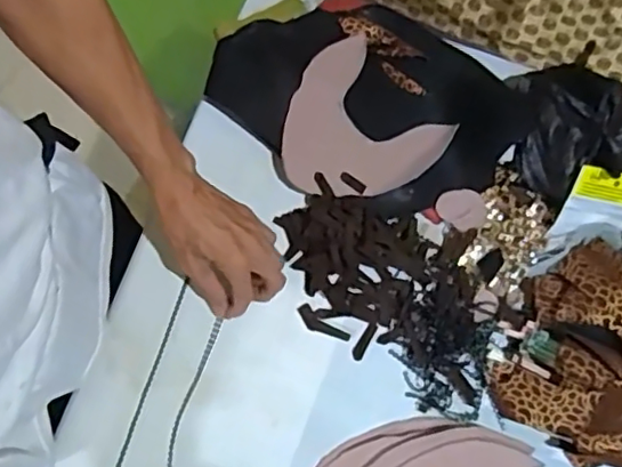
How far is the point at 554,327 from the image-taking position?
0.649 m

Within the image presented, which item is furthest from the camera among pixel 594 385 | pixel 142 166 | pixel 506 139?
pixel 506 139

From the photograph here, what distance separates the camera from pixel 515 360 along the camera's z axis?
25.77 inches

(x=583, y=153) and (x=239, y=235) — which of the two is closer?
(x=239, y=235)

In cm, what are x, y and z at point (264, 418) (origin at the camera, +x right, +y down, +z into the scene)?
(-4.7, 18.0, 64.0)

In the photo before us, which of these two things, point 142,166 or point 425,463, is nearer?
point 142,166

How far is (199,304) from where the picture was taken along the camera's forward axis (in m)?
0.660

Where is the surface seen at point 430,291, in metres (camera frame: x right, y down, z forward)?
(0.119, 0.059, 0.685)

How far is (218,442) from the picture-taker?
62.8 cm

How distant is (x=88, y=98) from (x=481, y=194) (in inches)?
15.91

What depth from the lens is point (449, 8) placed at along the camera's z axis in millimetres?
836

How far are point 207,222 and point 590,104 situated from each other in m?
0.384

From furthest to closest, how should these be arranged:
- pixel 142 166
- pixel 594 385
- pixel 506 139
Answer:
pixel 506 139
pixel 594 385
pixel 142 166

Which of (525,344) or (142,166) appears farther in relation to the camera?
(525,344)

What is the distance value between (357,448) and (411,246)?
0.206 metres

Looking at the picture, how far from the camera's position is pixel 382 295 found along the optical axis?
0.676 metres

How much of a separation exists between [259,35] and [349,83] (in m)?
0.110

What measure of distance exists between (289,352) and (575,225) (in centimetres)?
30.3

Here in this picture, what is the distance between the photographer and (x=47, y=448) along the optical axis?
0.559 m

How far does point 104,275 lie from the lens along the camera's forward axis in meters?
0.622

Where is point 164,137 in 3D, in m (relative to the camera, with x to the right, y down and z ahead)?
(-0.123, -0.080, 0.537)

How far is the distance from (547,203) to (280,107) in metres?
0.288

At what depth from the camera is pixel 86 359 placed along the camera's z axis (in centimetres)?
57.2
